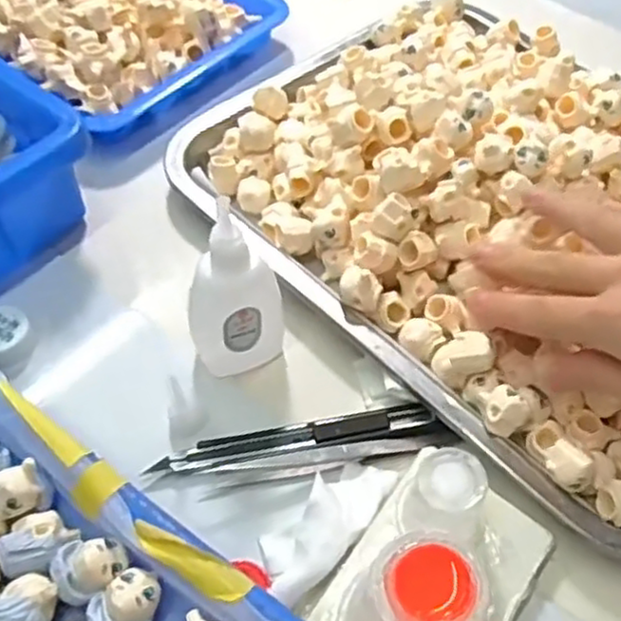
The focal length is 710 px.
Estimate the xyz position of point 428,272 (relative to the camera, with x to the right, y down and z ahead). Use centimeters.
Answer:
(6.4, -2.0, 37.8)

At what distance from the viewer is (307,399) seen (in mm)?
347

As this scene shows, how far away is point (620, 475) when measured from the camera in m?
0.30

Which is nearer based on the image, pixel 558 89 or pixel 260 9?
pixel 558 89

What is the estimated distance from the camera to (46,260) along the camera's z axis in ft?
1.34

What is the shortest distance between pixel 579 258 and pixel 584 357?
0.04 m

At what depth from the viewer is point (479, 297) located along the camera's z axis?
32.7cm

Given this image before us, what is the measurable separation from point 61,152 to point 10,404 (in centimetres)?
13.3

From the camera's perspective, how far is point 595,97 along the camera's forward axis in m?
0.41

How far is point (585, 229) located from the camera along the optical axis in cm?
30.4

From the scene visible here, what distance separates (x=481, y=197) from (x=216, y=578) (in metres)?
0.23

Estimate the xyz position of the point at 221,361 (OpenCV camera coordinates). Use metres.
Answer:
(-0.041, 0.025, 0.344)

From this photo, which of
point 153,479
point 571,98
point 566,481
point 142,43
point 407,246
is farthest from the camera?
point 142,43

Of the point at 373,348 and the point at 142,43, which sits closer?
the point at 373,348

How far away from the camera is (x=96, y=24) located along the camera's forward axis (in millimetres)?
463

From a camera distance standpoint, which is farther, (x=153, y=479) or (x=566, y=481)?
(x=153, y=479)

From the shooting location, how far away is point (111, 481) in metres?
0.29

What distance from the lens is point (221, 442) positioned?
1.080ft

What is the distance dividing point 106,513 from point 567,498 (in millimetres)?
191

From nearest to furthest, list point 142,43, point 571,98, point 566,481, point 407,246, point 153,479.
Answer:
point 566,481 → point 153,479 → point 407,246 → point 571,98 → point 142,43

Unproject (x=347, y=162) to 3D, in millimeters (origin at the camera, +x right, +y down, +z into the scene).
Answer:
(20, -77, 386)

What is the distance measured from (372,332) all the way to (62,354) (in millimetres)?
153

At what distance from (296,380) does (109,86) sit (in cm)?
21.9
